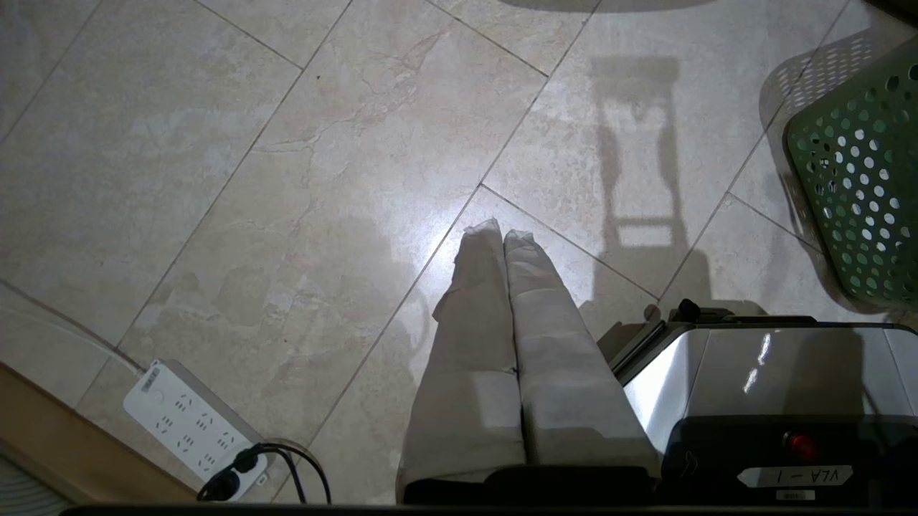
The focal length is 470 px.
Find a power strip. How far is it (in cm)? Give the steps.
Pixel: (173, 405)
Edge pixels: (142, 377), (233, 460)
Apparent span = √((233 − 142)² + (460 − 377)²) = 123 px
Real span ≈ 18.4 cm
Distance = focal length × real span ÷ apparent span = 470 × 18.4 ÷ 123 = 70.3 cm
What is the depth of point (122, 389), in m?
0.715
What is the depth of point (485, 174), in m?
0.728
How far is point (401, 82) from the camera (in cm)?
73.6
